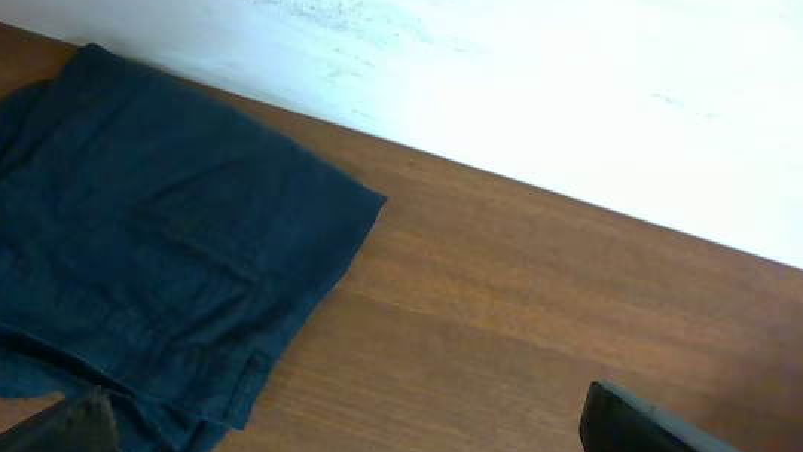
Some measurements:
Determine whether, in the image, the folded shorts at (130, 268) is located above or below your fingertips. above
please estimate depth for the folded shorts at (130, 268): 337 mm
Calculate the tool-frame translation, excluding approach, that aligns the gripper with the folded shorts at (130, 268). left 156 mm, then down 94 mm
